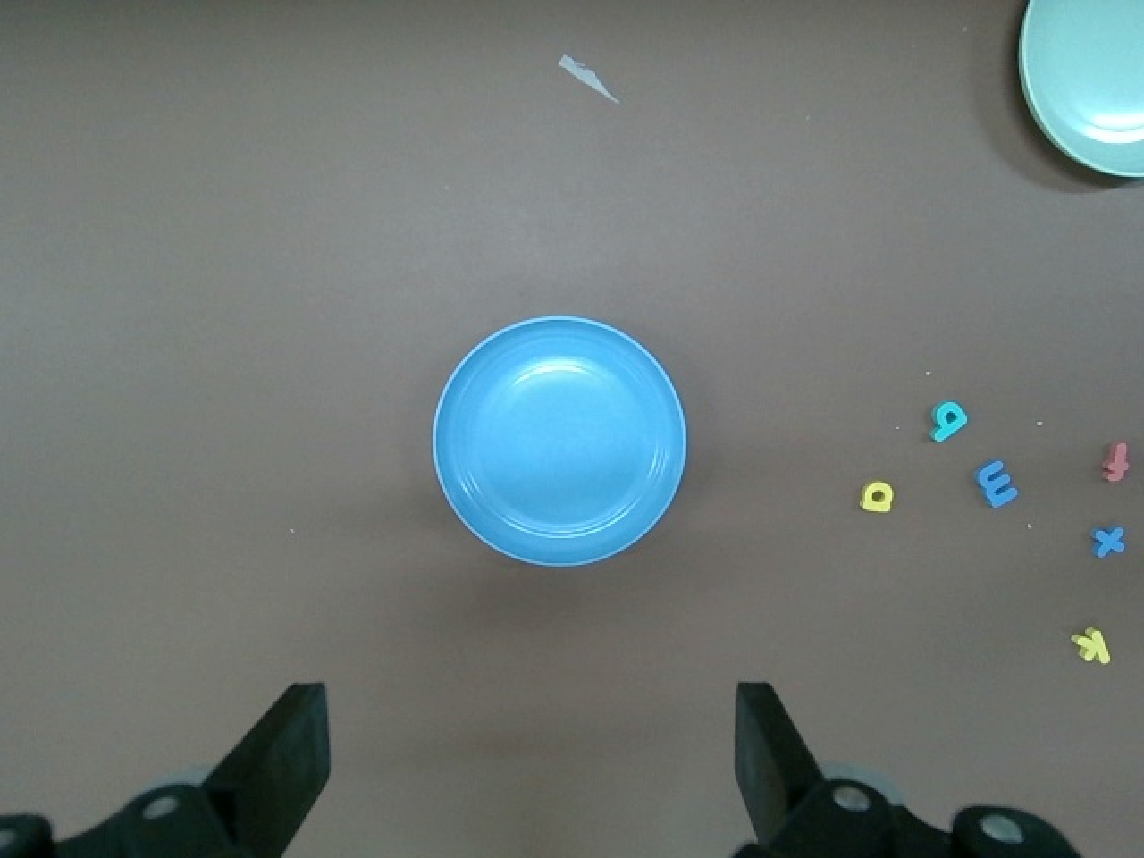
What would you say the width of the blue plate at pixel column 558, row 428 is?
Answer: roughly 7.7 in
